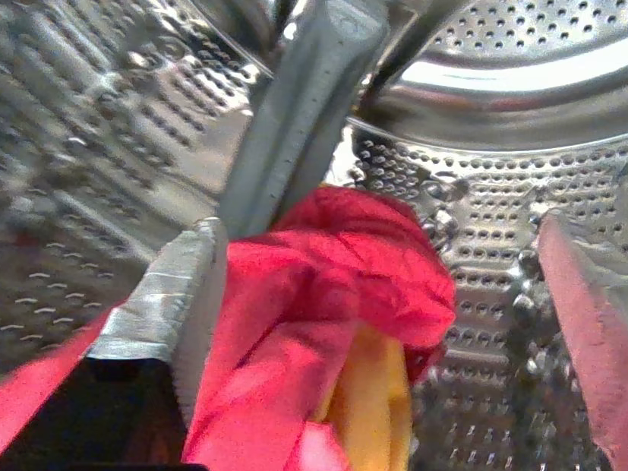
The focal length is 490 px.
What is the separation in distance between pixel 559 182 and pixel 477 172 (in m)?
0.073

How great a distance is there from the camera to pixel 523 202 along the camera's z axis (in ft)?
1.329

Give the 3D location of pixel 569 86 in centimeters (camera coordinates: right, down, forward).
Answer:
(22.9, -13.2, 42.2)

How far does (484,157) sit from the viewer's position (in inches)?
17.76

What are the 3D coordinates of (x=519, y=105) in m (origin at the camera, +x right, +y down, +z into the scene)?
(0.194, -0.121, 0.449)

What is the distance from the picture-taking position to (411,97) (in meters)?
0.492

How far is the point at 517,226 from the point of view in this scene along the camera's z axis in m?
0.392

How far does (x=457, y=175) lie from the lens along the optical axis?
0.452 m

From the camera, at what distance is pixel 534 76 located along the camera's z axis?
1.439ft

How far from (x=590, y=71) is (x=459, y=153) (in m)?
0.130

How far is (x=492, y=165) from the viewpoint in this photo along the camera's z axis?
17.43 inches

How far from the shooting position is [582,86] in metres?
0.417
